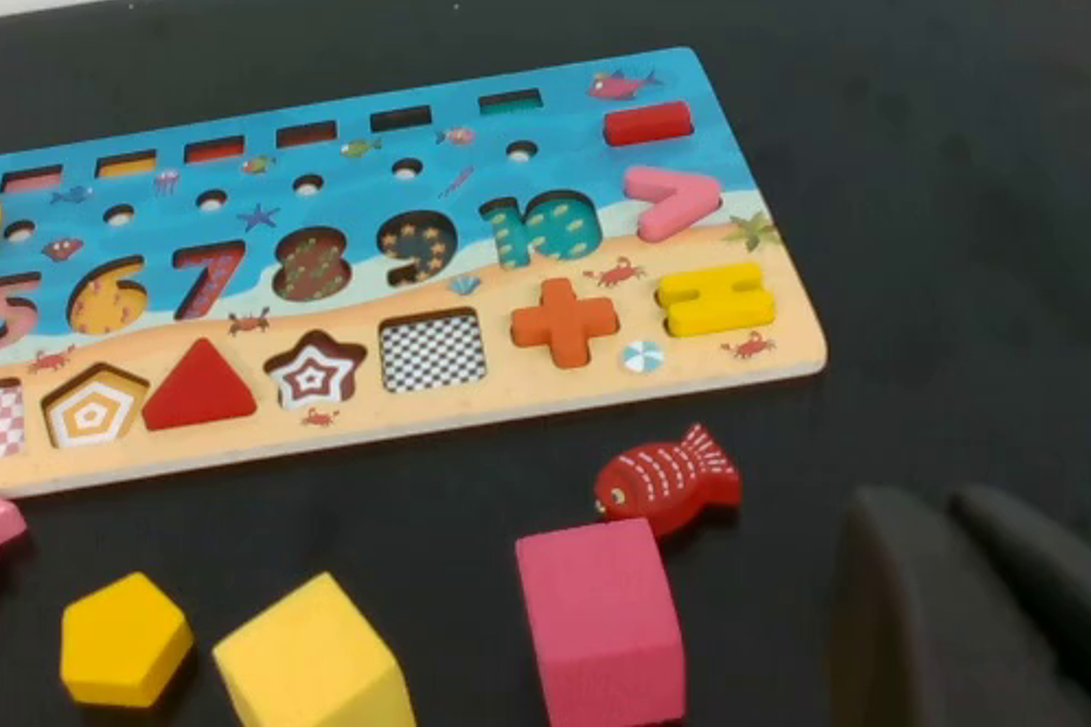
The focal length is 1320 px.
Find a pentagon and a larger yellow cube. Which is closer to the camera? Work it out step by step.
Pentagon: pixel (125, 638), depth ~ 35.3 cm
Larger yellow cube: pixel (312, 664), depth ~ 31.3 cm
Comparison: 31.3 < 35.3
Closer to the camera: larger yellow cube
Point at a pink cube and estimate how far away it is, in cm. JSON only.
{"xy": [599, 625], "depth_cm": 30.0}
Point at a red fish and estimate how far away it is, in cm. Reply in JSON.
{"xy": [667, 478], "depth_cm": 36.9}
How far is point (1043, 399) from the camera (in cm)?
39.0
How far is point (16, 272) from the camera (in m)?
0.494
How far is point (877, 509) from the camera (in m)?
0.107
